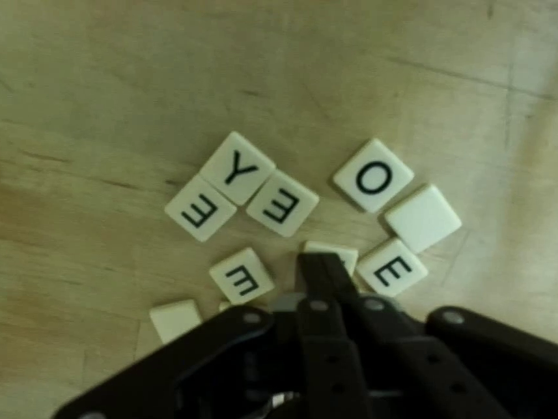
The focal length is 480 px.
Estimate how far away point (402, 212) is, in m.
0.16
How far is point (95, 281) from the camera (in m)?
0.19
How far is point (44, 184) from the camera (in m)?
0.17
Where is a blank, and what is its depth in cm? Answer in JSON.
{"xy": [423, 219], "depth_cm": 16.2}
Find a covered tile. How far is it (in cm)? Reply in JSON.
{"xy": [345, 251], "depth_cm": 17.1}
